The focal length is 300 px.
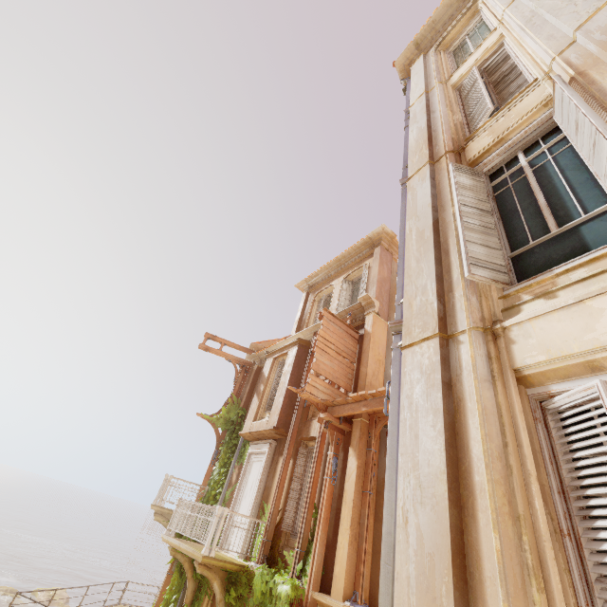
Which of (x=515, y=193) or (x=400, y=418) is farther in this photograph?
(x=515, y=193)

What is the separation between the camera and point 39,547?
2741 inches

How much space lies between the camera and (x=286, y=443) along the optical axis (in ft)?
35.0

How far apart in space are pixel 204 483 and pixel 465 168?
15.0 m

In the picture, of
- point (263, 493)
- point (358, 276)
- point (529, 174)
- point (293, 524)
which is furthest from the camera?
point (358, 276)

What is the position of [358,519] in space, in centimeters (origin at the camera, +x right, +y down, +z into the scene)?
(131, 518, 729)

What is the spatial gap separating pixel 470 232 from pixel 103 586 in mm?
83424

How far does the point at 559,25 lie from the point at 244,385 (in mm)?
16273

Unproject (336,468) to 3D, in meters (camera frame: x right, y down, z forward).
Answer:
(0.92, 4.61, 8.50)

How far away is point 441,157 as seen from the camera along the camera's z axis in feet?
17.9

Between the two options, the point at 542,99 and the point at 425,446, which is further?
the point at 542,99

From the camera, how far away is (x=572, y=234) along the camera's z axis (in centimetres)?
317

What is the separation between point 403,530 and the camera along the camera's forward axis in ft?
8.08

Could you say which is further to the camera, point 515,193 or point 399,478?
point 515,193

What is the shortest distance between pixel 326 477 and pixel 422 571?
6.78 metres

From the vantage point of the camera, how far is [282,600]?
696 centimetres

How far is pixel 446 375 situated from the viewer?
296 centimetres

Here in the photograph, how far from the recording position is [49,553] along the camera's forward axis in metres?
67.4

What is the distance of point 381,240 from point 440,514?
1223cm

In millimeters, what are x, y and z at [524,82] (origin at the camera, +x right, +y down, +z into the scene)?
(3763, -3763, 5180)

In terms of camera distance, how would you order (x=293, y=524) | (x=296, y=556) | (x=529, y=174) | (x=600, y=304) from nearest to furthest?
(x=600, y=304)
(x=529, y=174)
(x=296, y=556)
(x=293, y=524)

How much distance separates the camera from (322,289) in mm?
15898

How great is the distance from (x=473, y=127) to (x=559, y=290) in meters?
4.45
